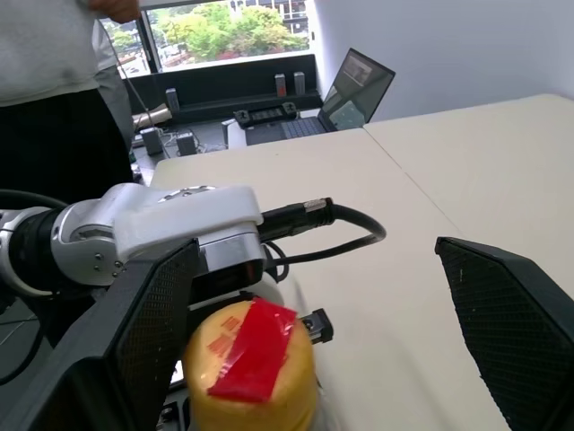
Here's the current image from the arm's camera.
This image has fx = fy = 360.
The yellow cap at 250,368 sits 0.08 m from the camera.
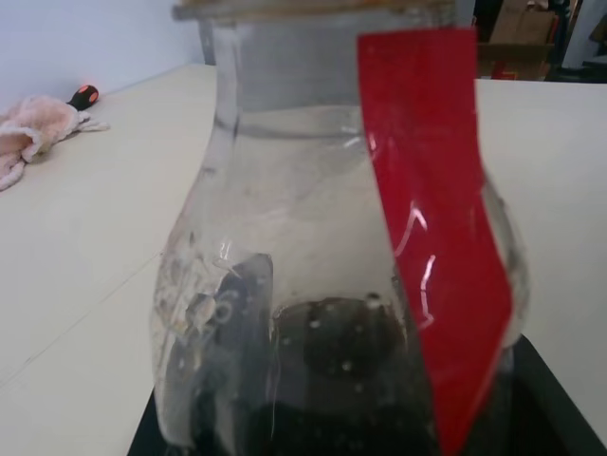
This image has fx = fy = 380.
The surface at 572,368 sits 0.18 m from the camera.
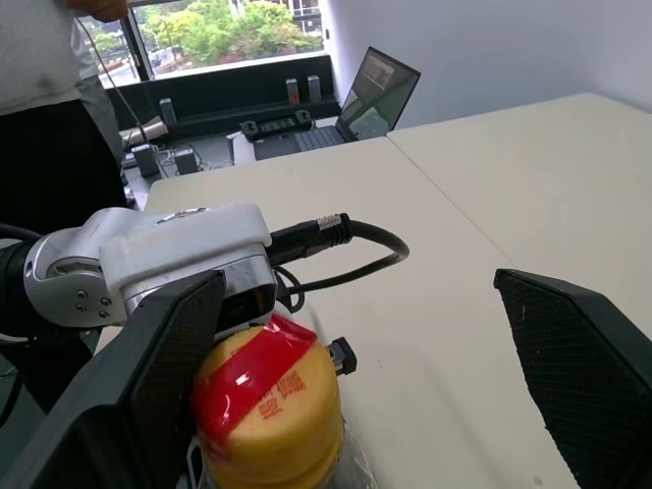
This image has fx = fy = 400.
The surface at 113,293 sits 0.10 m from the camera.
